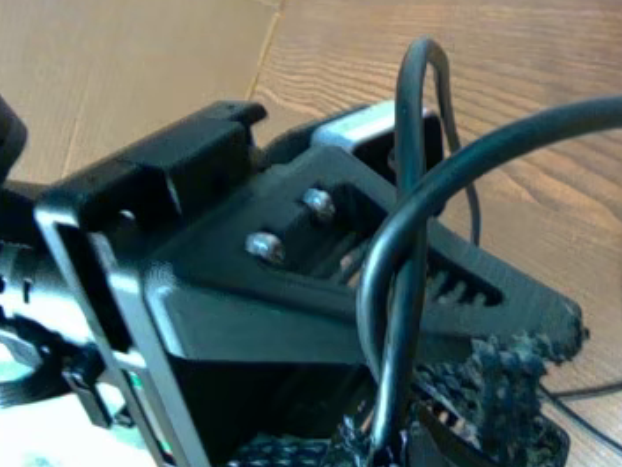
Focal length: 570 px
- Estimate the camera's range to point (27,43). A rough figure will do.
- 0.76m
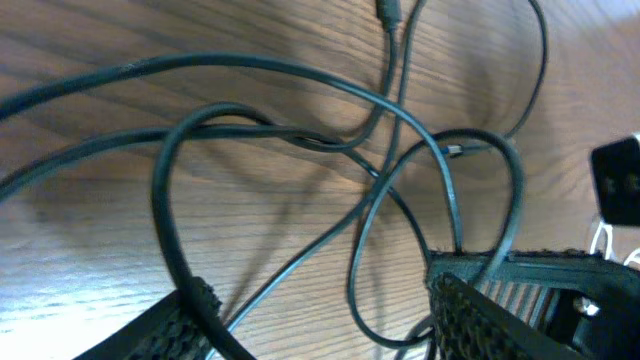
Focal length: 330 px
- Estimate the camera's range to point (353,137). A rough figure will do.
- 0.19m
